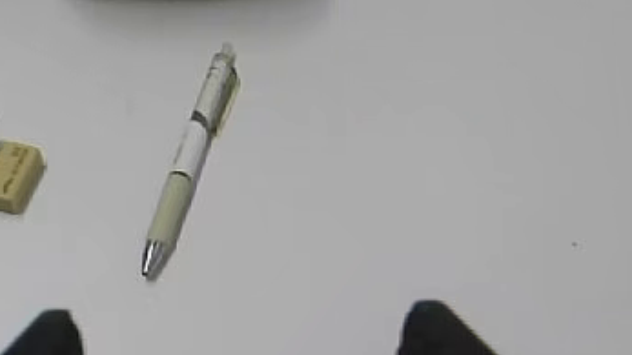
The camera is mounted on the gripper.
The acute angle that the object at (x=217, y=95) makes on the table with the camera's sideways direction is 78 degrees.
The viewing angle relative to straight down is 38 degrees.
